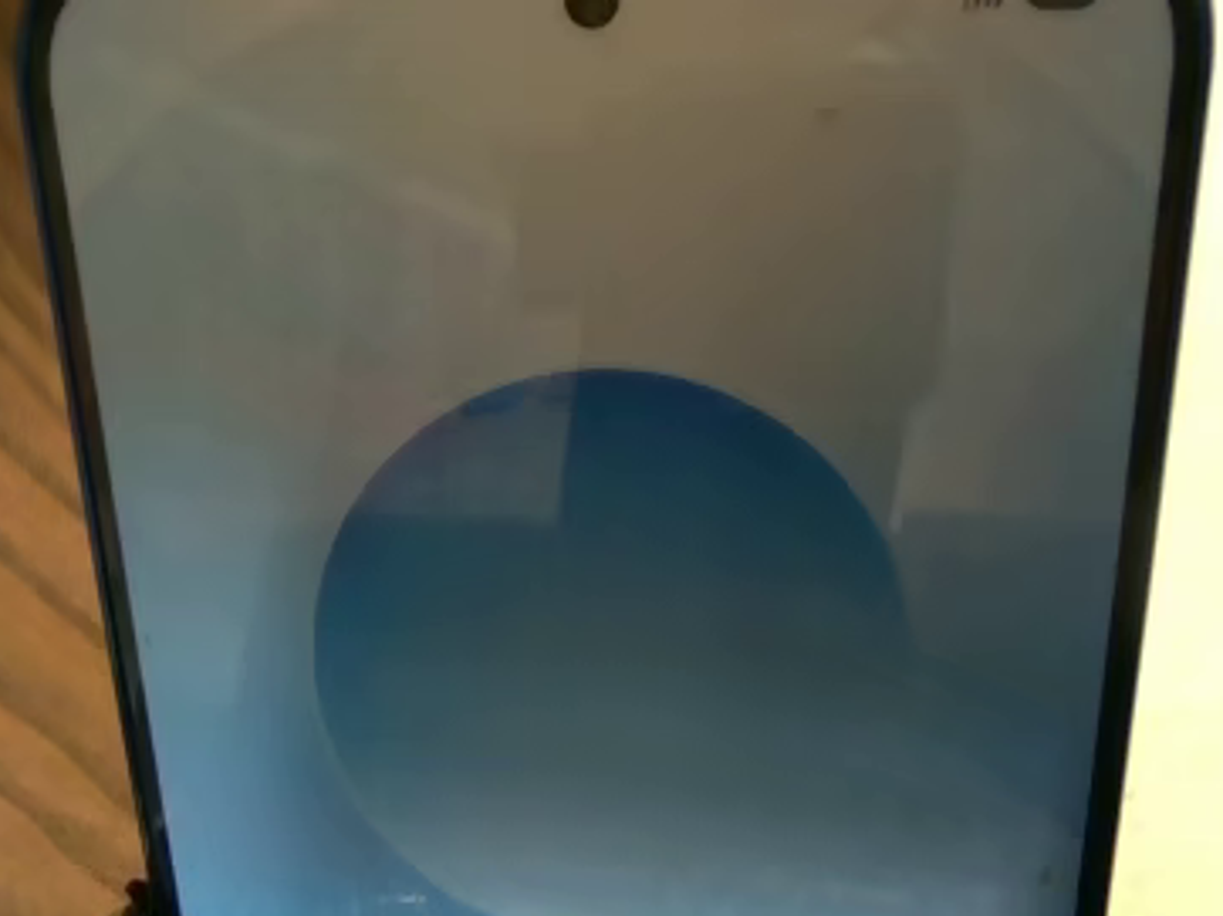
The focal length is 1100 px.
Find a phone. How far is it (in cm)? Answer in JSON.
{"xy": [619, 319], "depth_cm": 7.3}
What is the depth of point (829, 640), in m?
0.08
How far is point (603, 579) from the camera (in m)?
0.08
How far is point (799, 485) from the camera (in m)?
0.08
